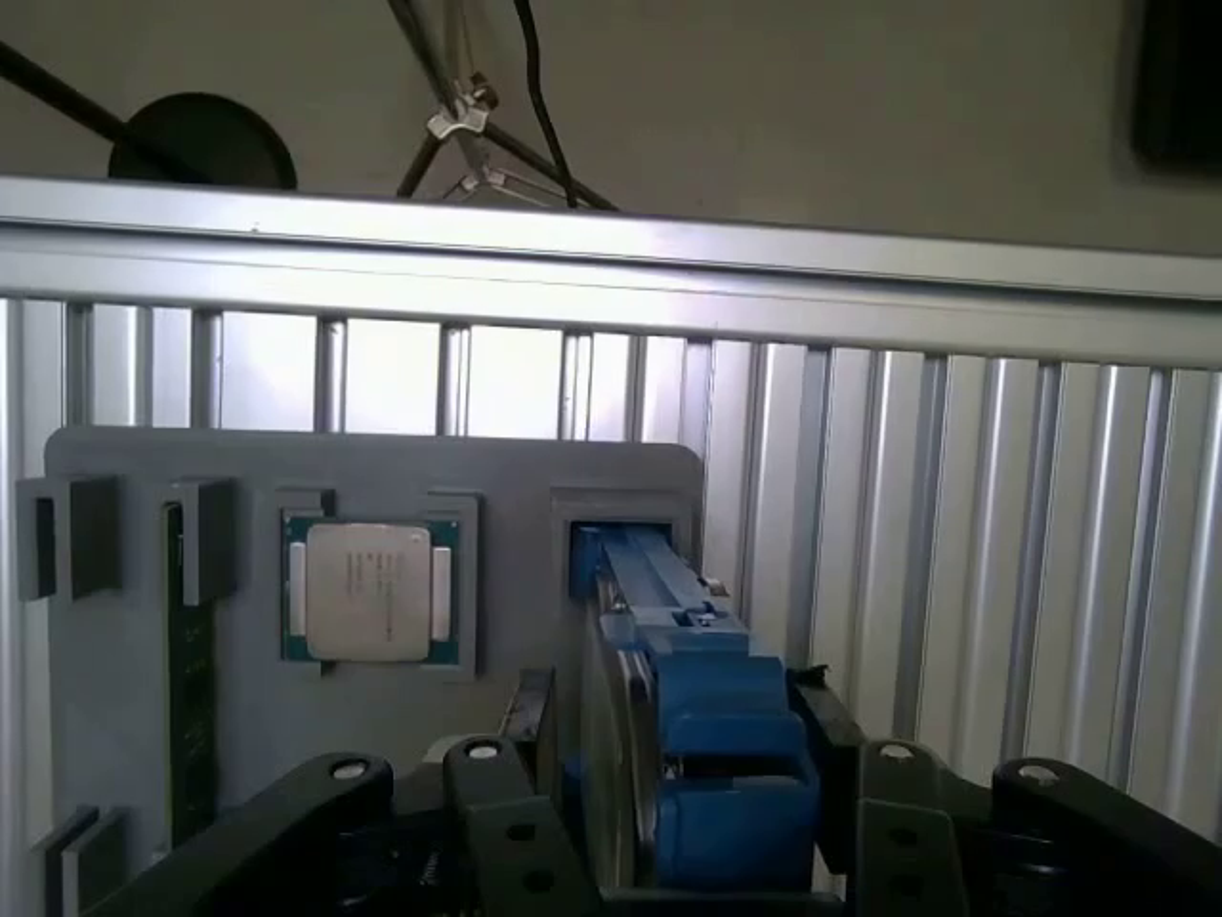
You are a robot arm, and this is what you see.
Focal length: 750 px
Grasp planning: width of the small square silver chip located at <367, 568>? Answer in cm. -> approximately 3.8 centimetres
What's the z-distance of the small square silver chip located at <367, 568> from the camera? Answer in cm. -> approximately 22.5 centimetres
